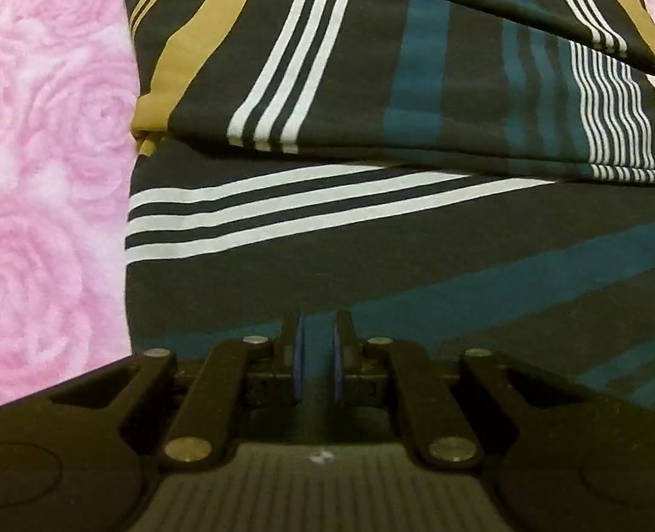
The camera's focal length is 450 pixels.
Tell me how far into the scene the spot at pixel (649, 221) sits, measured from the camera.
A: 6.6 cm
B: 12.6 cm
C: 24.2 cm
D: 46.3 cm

C

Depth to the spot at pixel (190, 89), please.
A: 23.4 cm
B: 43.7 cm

A

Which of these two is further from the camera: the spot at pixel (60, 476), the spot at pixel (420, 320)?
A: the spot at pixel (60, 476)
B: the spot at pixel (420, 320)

B

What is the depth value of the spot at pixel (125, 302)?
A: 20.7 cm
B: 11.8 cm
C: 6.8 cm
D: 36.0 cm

A

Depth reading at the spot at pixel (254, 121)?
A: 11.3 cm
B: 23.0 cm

B

